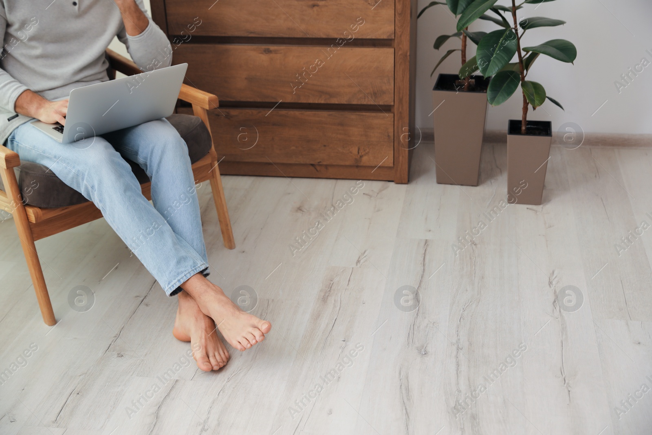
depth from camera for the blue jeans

The camera sees the blue jeans at a depth of 2.16 meters.

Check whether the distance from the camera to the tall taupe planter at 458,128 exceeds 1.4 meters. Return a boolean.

True

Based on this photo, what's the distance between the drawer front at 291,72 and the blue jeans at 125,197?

The distance separating the drawer front at 291,72 and the blue jeans at 125,197 is roughly 0.87 meters.

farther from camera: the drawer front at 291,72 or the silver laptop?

Of the two, the drawer front at 291,72 and the silver laptop, the farther is the drawer front.

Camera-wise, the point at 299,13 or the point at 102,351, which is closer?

Of the point at 299,13 and the point at 102,351, the lower depth value goes to the point at 102,351.

